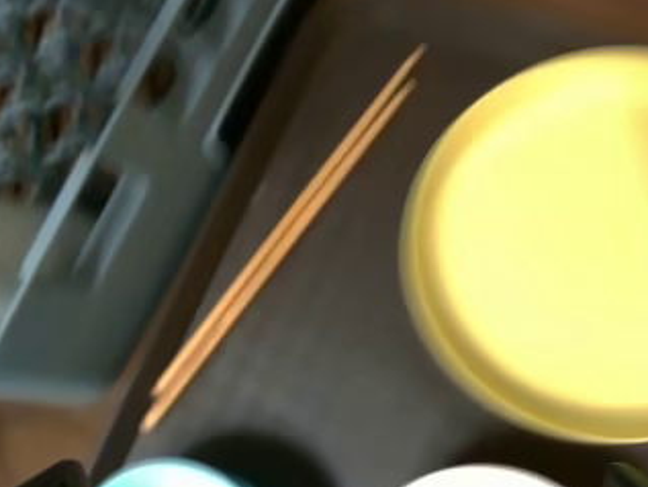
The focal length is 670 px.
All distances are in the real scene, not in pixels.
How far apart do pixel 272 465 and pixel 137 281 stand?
12.5 centimetres

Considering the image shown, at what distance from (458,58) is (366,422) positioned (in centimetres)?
20.3

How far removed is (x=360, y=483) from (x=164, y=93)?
0.220m

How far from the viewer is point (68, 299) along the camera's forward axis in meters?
0.332

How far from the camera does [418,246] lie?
339 mm

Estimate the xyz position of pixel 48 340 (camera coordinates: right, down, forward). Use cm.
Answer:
(-13.7, 4.9, 33.1)

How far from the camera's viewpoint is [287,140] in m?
0.391

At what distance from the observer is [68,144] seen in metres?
0.422

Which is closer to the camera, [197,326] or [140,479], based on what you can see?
[140,479]

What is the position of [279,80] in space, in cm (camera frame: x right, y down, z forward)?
(-2.6, -9.5, 39.3)

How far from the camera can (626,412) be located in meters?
0.302

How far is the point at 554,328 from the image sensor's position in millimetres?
325

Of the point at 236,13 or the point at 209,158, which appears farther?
the point at 209,158

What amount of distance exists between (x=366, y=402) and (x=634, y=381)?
0.131 meters

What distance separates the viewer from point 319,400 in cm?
35.2

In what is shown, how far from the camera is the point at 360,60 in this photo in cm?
38.7

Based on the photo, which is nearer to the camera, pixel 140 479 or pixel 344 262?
pixel 140 479

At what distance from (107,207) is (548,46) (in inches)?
9.63

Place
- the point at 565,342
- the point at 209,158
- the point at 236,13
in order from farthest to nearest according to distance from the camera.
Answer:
the point at 209,158 > the point at 236,13 > the point at 565,342

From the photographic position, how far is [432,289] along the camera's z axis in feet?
1.110

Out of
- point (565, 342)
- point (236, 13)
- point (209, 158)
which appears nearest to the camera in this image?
point (565, 342)

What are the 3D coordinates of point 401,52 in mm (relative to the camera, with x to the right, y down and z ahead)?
(44, -108, 380)

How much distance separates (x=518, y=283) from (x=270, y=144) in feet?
0.529
